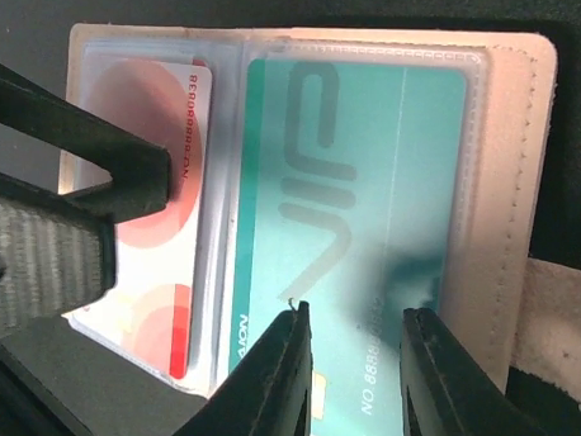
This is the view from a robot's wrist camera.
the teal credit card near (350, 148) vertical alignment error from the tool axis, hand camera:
Up 2.8 cm
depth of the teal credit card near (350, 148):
10.7 cm
